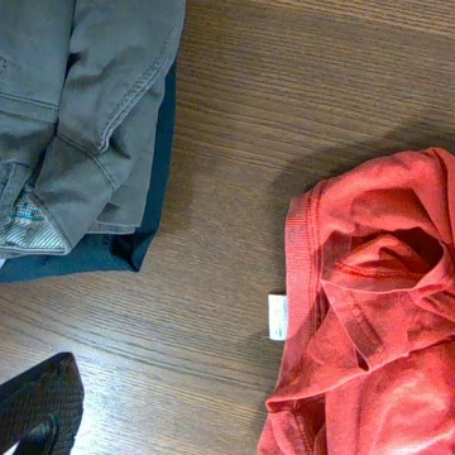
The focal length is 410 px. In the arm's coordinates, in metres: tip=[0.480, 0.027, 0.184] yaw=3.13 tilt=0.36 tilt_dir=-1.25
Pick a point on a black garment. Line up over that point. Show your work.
Black garment: at (106, 252)
Going straight down, the gripper lands at: (314, 252)
Error right in the image ≈ -0.125 m
Error up in the image ≈ 0.001 m
Image right, in the arm's axes = (cos(yaw), sin(yaw)) = (cos(3.13), sin(3.13)) = (-1.000, 0.012)
Image up, in the arm's axes = (-sin(yaw), cos(yaw)) = (-0.012, -1.000)
Move = error right * image right + error up * image up = -0.125 * (-1.000, 0.012) + 0.001 * (-0.012, -1.000) = (0.125, -0.003) m
Target = tip + move = (0.480, 0.027) + (0.125, -0.003) = (0.605, 0.024) m
Length of the move = sqrt(0.125^2 + (-0.003)^2) = 0.125 m
Lined up to begin with (within 0.02 m)? 0.125 >= 0.02, so no
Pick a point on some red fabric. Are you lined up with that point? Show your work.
Red fabric: at (431, 279)
Going straight down, the gripper lands at: (314, 252)
Error right in the image ≈ 0.071 m
Error up in the image ≈ -0.012 m
Image right, in the arm's axes = (cos(yaw), sin(yaw)) = (cos(3.13), sin(3.13)) = (-1.000, 0.012)
Image up, in the arm's axes = (-sin(yaw), cos(yaw)) = (-0.012, -1.000)
Move = error right * image right + error up * image up = 0.071 * (-1.000, 0.012) + (-0.012) * (-0.012, -1.000) = (-0.071, 0.013) m
Target = tip + move = (0.480, 0.027) + (-0.071, 0.013) = (0.409, 0.040) m
Length of the move = sqrt((-0.071)^2 + 0.013^2) = 0.072 m
Lined up (within 0.02 m)? 0.072 >= 0.02, so no
